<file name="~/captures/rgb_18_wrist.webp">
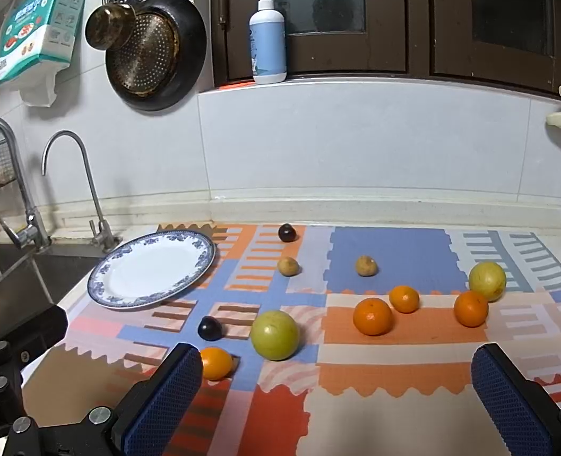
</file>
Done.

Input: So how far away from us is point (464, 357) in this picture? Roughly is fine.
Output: 26 centimetres.
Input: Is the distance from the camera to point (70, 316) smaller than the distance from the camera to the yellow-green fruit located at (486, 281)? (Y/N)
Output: N.
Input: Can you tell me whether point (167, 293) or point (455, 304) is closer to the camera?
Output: Point (455, 304).
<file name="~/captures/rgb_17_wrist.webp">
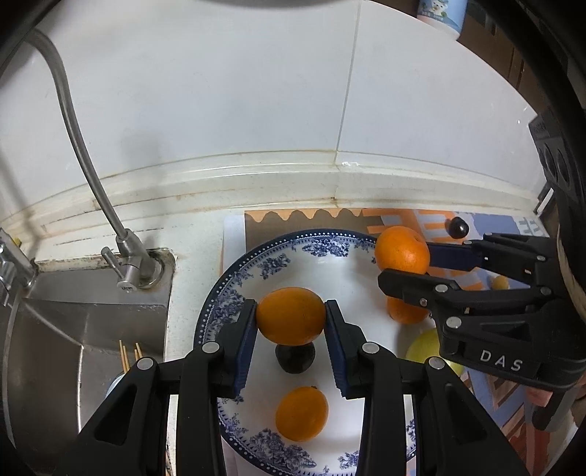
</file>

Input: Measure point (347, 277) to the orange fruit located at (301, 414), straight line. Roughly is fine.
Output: 12 centimetres.
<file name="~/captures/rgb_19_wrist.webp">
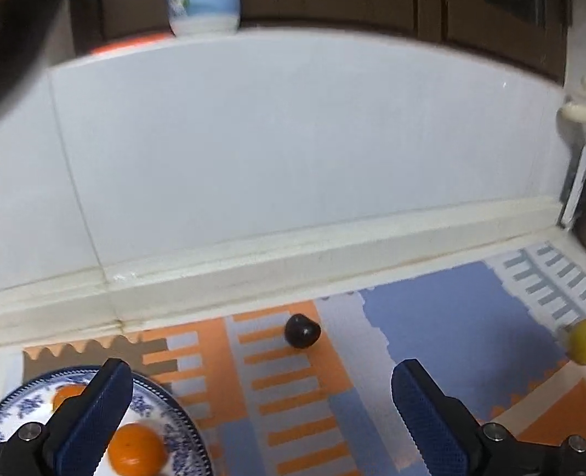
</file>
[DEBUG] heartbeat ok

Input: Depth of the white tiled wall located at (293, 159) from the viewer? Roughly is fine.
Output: 29 centimetres.
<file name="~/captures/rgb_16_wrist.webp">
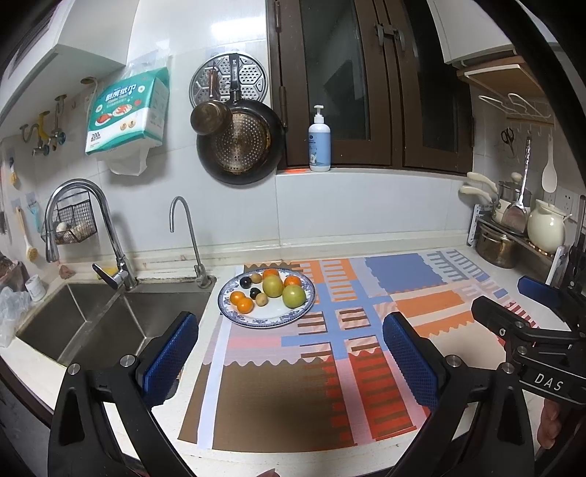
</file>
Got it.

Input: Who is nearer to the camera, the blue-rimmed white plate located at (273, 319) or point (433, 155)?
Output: The blue-rimmed white plate located at (273, 319).
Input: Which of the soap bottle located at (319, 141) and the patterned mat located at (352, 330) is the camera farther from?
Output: The soap bottle.
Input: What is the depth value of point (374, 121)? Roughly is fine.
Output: 57 centimetres.
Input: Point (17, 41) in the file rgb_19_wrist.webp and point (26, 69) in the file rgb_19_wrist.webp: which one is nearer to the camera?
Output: Point (17, 41) in the file rgb_19_wrist.webp.
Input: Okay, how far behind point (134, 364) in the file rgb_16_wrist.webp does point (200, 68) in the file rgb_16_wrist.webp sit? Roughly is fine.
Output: 35 centimetres.
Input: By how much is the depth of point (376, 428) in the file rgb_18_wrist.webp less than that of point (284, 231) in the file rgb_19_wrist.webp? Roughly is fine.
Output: 11 centimetres.
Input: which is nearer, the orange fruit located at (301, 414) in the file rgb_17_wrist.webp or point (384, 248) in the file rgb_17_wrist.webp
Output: The orange fruit located at (301, 414) in the file rgb_17_wrist.webp.
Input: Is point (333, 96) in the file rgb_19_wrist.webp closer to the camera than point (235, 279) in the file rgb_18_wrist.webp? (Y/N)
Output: Y.
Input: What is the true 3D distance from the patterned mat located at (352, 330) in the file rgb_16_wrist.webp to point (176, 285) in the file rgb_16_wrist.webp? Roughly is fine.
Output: 48 centimetres.
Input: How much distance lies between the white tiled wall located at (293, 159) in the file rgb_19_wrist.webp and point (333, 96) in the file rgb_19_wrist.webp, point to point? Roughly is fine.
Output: 7 centimetres.
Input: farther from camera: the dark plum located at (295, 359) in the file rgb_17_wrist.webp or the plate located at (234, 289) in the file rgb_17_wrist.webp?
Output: The plate.
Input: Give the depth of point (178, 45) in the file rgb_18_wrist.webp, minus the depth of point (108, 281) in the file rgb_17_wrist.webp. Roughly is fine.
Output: 27 centimetres.
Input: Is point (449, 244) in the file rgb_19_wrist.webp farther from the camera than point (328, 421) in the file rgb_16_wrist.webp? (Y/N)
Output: Y.
